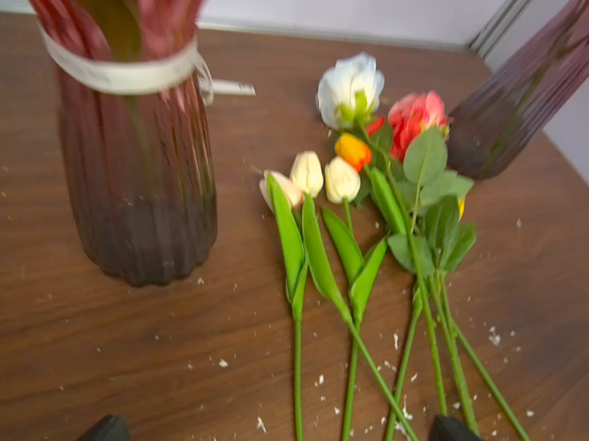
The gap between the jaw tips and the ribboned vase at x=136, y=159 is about 5.1 in.
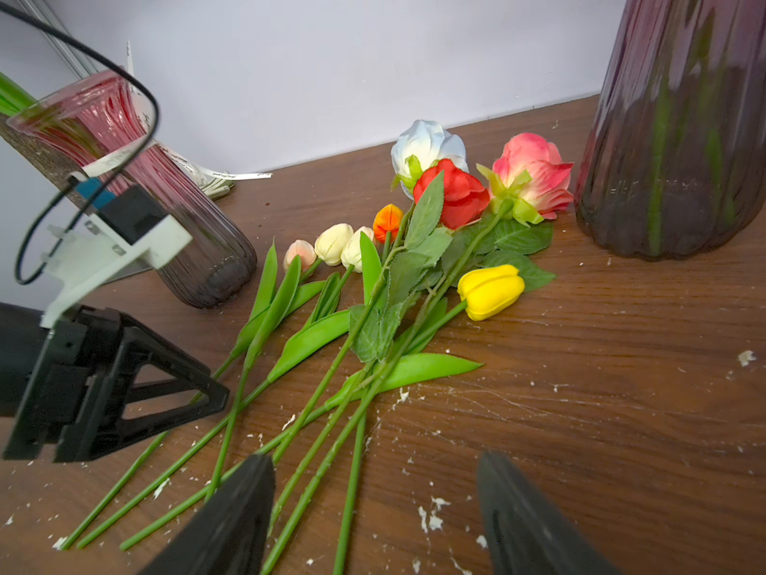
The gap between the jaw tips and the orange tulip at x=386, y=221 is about 10.3 in.
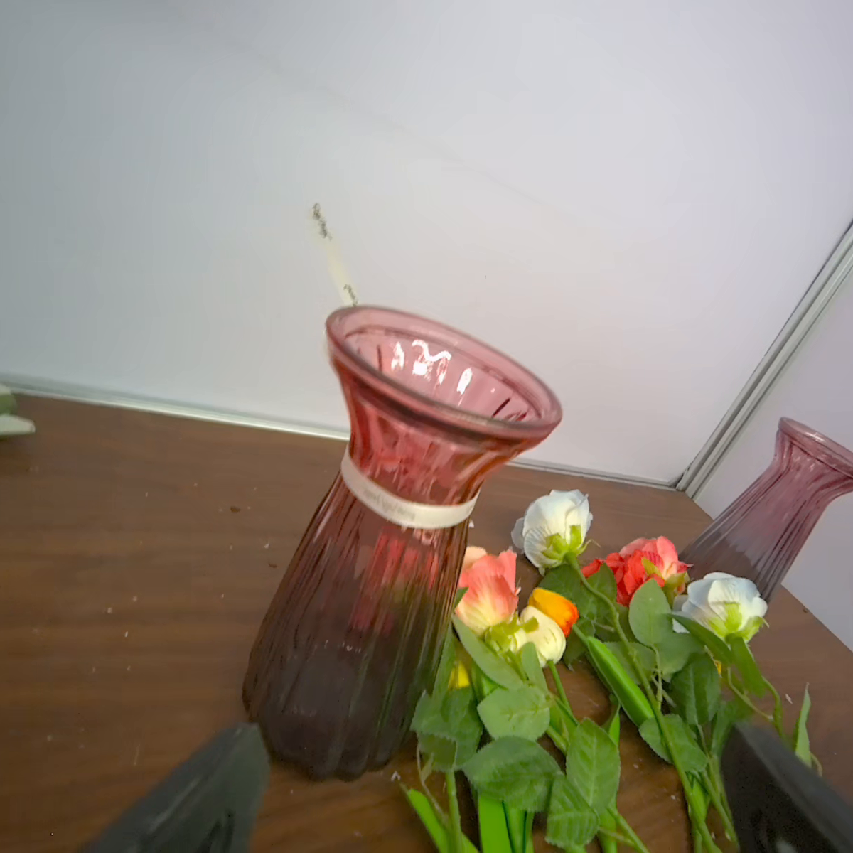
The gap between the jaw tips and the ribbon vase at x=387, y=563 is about 4.6 in.
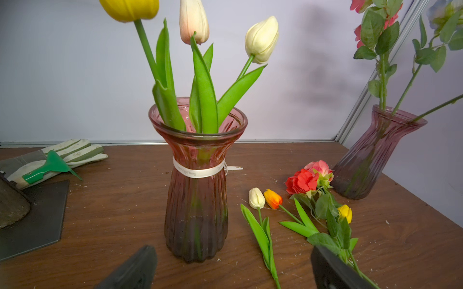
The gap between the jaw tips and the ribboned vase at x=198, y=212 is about 4.5 in.
